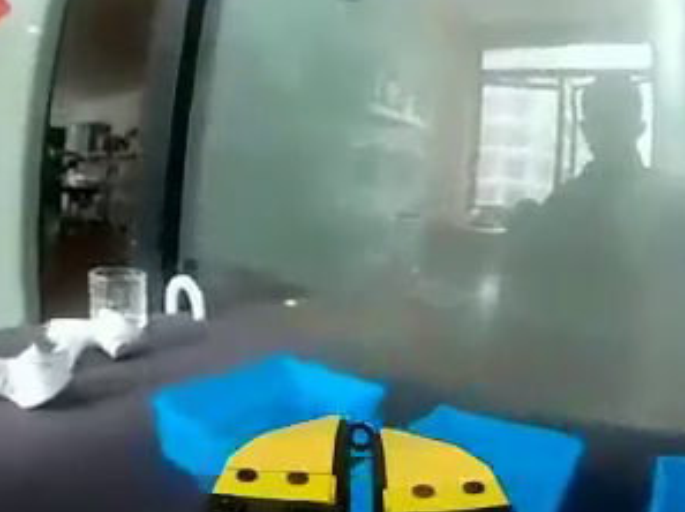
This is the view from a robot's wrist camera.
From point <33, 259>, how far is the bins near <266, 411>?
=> approx. 144.0 centimetres
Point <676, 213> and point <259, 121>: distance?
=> approx. 59.0 centimetres
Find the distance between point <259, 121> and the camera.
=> approx. 72.8 centimetres
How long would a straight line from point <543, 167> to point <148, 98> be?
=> approx. 70.3 centimetres
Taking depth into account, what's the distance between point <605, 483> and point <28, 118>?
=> approx. 176.3 centimetres
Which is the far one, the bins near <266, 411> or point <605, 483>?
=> the bins near <266, 411>
